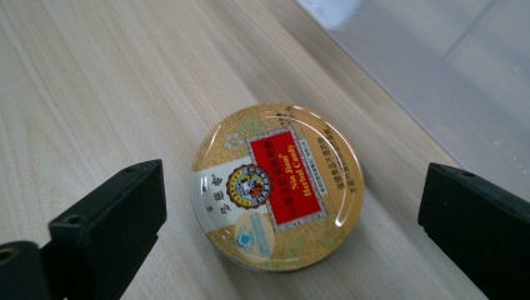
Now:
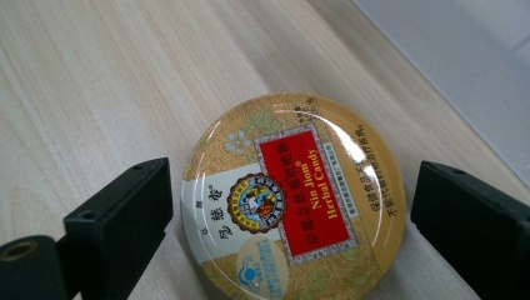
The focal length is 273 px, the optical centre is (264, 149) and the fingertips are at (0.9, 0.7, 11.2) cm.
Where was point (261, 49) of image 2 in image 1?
[251, 70]
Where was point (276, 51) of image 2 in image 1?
[263, 72]
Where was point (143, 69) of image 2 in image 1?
[155, 89]
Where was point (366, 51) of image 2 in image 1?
[337, 70]
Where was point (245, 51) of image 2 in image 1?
[238, 73]
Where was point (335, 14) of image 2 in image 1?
[310, 41]
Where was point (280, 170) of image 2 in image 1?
[266, 161]
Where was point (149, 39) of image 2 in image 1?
[159, 65]
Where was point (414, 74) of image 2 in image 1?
[375, 86]
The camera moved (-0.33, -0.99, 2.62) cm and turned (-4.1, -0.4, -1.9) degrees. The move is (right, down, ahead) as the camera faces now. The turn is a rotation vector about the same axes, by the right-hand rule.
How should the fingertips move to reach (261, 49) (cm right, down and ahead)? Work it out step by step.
In image 1: (251, 70)
Lens distortion: small
Corrected for the turn = (251, 70) rotated by (4.1, 0.4, 1.9) degrees = (256, 48)
Parallax in x = 256 - 261 = -5 px, too small to triangulate
Estimated depth ~ 12.9 cm
Right of the camera = (x - centre x) * depth / focal length = (261 - 264) * 12.9 / 273 = -0.1 cm
Down from the camera = (y - centre y) * depth / focal length = (49 - 149) * 12.9 / 273 = -4.7 cm
Offset = (right, down, depth) - fingertips = (-0.1, -4.7, 12.9) - (0.9, 0.7, 11.2) = (-1.0, -5.4, 1.7) cm
Between the fingers? no
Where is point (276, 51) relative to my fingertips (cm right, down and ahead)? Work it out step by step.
In image 1: (263, 72)
Lens distortion: small
Corrected for the turn = (263, 72) rotated by (4.1, 0.4, 1.9) degrees = (268, 50)
Parallax in x = 268 - 276 = -8 px, too small to triangulate
Estimated depth ~ 12.8 cm
Right of the camera = (x - centre x) * depth / focal length = (276 - 264) * 12.8 / 273 = 0.6 cm
Down from the camera = (y - centre y) * depth / focal length = (51 - 149) * 12.8 / 273 = -4.6 cm
Offset = (right, down, depth) - fingertips = (0.6, -4.6, 12.8) - (0.9, 0.7, 11.2) = (-0.3, -5.3, 1.6) cm
Between the fingers? no
